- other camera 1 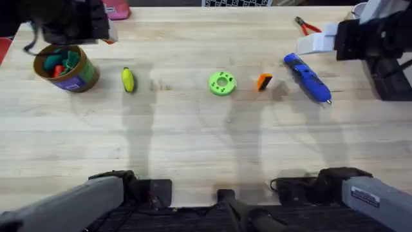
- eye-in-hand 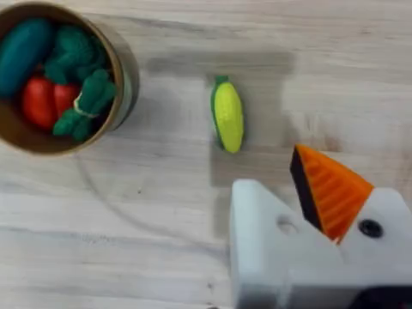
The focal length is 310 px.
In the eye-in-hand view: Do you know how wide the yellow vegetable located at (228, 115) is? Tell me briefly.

Something like 3.6 cm.

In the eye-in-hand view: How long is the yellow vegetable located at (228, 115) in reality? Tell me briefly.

My estimate is 9.0 cm.

